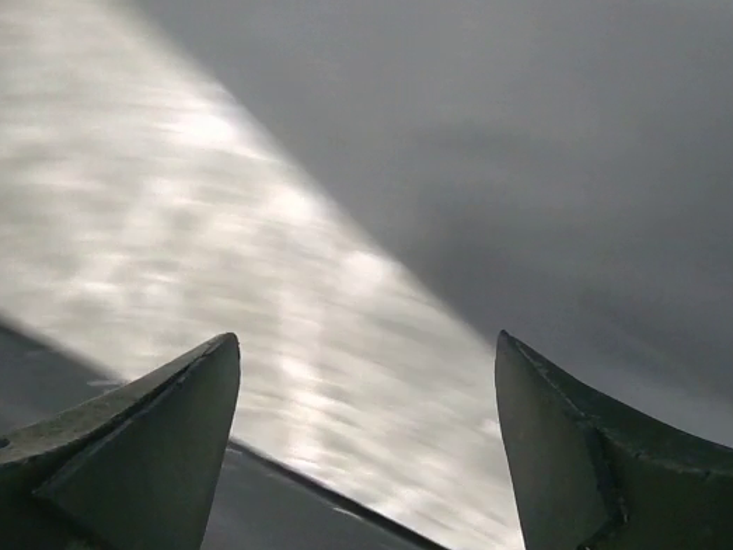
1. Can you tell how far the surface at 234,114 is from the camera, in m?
Depth: 0.199 m.
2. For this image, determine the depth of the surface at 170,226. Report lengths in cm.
Maybe 23.0 cm.
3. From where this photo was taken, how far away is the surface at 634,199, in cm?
It's 16.0 cm away.
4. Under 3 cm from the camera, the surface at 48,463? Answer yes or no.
no
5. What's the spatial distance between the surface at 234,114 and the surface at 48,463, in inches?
Looks like 6.1 in.
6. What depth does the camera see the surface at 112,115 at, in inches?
Its depth is about 8.6 in.
